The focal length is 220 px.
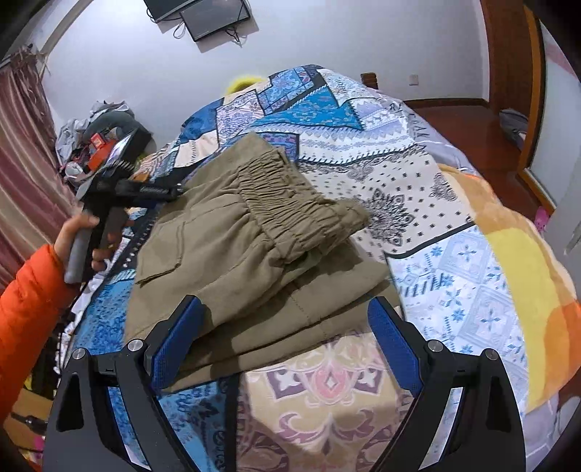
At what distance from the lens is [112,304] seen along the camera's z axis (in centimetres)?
18.6

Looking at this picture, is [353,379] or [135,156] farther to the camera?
[135,156]

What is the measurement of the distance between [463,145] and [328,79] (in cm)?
114.4

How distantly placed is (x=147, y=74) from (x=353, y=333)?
189.9 centimetres

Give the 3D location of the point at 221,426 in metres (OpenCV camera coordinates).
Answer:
(-0.036, 0.105, 0.092)

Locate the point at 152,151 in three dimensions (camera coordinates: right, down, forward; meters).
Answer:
(-1.144, -0.780, 1.591)

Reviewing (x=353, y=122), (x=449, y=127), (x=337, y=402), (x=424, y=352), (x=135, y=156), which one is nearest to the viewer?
(x=424, y=352)

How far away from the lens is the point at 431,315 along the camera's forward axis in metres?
0.176

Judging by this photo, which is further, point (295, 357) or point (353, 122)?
point (353, 122)

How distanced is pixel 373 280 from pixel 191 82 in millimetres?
1733

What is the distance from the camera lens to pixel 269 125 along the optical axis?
0.420m

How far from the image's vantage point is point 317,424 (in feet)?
0.308

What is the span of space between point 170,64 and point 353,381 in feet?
6.015

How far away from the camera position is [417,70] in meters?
1.122

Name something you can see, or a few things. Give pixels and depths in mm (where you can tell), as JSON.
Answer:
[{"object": "patterned bedspread", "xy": [453, 283], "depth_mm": 174}, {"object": "wall screen", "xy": [214, 18]}]

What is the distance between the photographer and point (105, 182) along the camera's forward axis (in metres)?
0.191

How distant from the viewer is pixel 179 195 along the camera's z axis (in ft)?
0.833

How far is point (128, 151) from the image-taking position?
0.713ft
